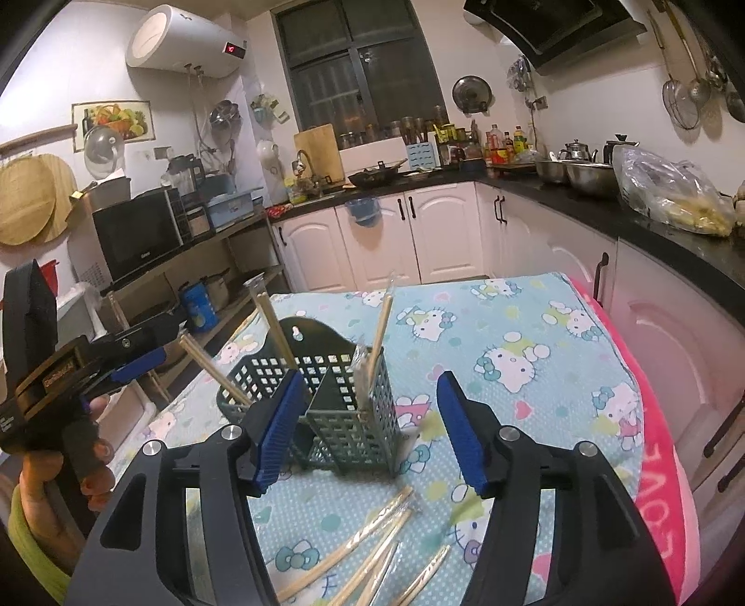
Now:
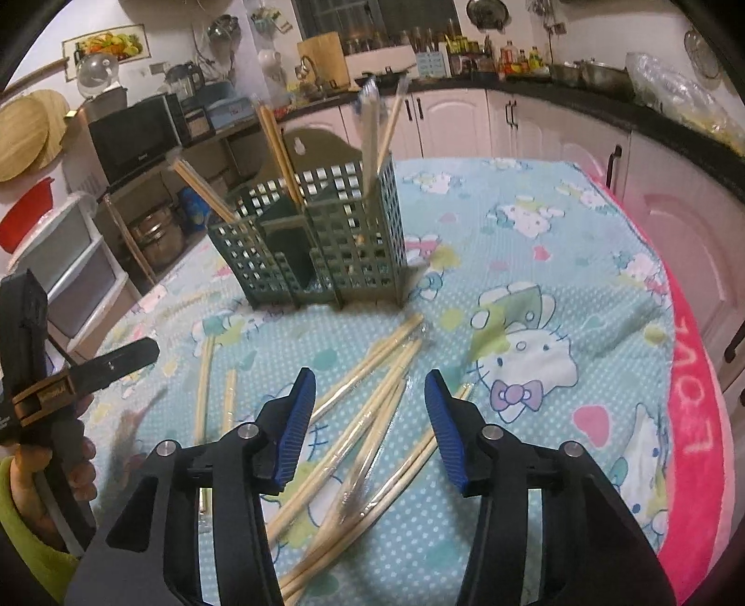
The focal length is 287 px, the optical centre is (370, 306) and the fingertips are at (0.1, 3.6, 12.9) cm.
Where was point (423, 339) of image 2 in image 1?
[412, 509]
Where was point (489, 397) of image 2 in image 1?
[463, 555]
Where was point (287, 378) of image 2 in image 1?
[300, 535]
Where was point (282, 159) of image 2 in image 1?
[282, 343]
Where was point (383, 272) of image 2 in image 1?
[377, 455]
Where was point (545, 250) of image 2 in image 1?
[526, 405]
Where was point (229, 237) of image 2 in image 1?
[238, 412]
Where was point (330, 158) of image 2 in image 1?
[327, 348]
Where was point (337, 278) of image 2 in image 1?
[338, 455]
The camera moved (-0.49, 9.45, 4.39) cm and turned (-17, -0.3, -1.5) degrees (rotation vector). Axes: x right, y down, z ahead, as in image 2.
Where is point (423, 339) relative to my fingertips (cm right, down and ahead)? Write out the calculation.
In image 1: (412, 509)
Lens distortion: too large to triangulate
Estimated depth ≈ 22.2 cm
Right of the camera = (x - centre x) · depth / focal length = (423 - 370) · 22.2 / 287 = 4.1 cm
Down from the camera = (y - centre y) · depth / focal length = (339 - 306) · 22.2 / 287 = 2.6 cm
From the fingertips = (right, down, depth) - fingertips = (4.1, 2.6, 22.2) - (0.1, 3.6, 12.9) = (4.0, -1.0, 9.3) cm
If I closed now, would that point be between the fingertips? no
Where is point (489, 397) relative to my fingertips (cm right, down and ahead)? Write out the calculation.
In image 1: (463, 555)
Lens distortion: too large to triangulate
Estimated depth ≈ 17.4 cm
Right of the camera ≈ 8.0 cm
Down from the camera ≈ 6.1 cm
From the fingertips = (right, down, depth) - fingertips = (8.0, 6.1, 17.4) - (0.1, 3.6, 12.9) = (7.9, 2.5, 4.5) cm
If I closed now, would that point be between the fingertips? no
